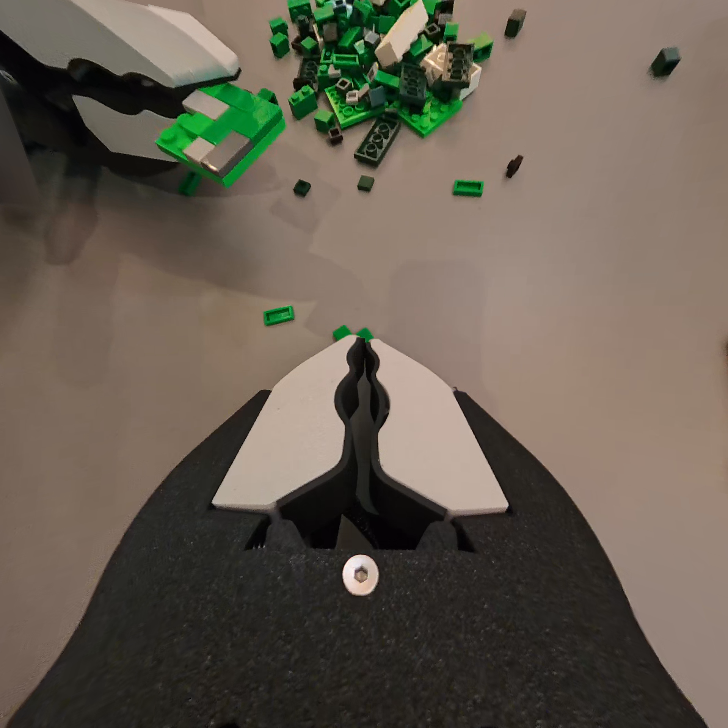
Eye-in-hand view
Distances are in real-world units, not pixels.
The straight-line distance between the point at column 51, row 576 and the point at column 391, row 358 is 7.7 inches.
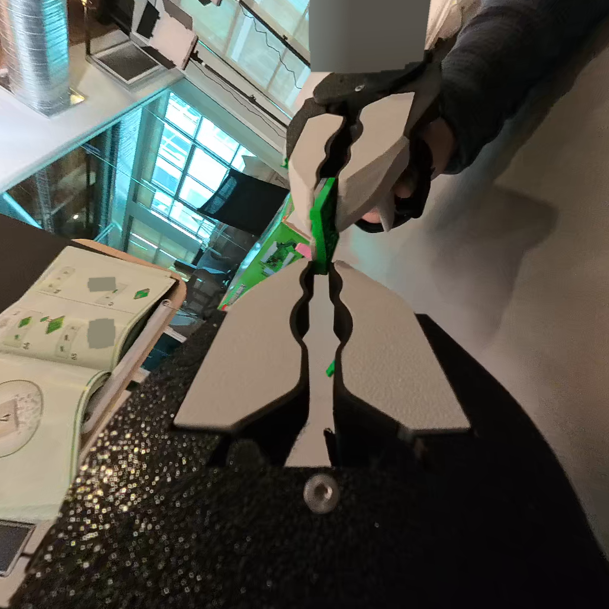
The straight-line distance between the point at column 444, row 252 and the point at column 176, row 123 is 227.2 inches.
